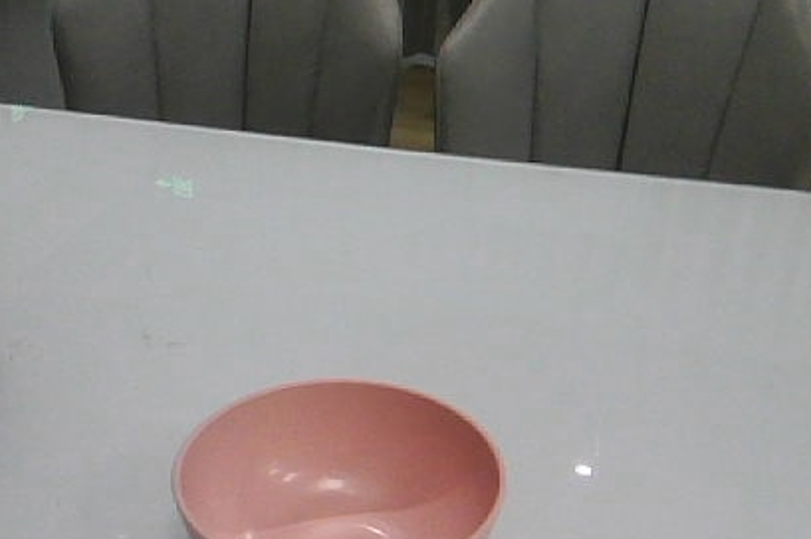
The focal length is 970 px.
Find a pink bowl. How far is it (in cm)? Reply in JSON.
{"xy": [324, 488], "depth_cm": 45.0}
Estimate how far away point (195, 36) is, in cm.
136.6
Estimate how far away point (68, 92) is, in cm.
134.3
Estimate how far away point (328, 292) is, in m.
0.664
